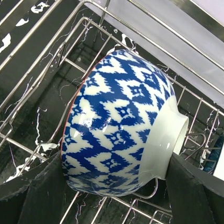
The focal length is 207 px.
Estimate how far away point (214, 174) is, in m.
0.16
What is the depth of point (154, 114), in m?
0.12
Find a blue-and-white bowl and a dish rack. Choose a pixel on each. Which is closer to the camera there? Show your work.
Blue-and-white bowl: at (122, 121), depth ≈ 11.1 cm
Dish rack: at (39, 57), depth ≈ 20.9 cm
Compare the depths: 11.1 < 20.9
Closer to the camera: blue-and-white bowl
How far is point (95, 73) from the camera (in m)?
0.12
